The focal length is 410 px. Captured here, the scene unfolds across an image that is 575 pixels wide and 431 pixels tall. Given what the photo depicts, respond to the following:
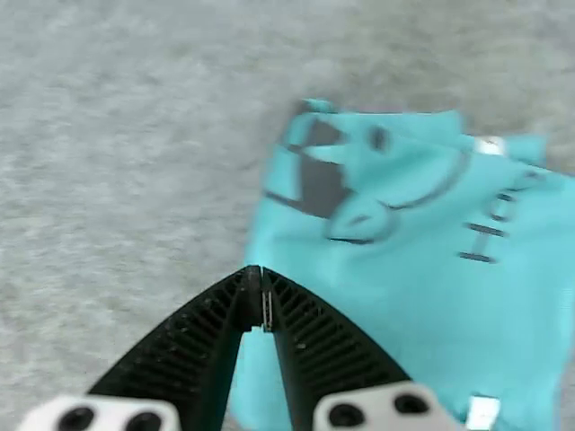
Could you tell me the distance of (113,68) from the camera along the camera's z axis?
17.9cm

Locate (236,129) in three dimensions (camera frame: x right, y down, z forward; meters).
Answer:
(-0.018, -0.038, 0.188)

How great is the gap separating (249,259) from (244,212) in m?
0.022

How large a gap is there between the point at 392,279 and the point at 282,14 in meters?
0.132

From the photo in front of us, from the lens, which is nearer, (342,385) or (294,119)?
(342,385)

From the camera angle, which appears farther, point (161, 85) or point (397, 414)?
point (161, 85)

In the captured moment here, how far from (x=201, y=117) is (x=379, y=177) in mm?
88

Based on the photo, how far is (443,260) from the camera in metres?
0.194

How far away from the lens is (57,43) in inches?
6.91

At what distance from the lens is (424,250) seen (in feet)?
0.633

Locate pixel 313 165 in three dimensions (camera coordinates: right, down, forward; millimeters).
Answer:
(17, -22, 191)

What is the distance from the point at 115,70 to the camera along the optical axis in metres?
0.179

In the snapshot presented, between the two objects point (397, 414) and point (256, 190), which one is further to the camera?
point (256, 190)

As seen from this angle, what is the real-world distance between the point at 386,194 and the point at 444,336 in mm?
71

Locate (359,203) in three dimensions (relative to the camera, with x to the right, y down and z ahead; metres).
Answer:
(0.040, -0.004, 0.193)

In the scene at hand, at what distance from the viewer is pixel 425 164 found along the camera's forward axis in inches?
7.79

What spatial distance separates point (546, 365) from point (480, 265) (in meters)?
0.061

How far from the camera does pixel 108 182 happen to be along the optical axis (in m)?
0.182

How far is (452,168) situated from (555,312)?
0.086m

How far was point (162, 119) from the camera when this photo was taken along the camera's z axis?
0.183 meters

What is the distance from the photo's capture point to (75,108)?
17.8cm
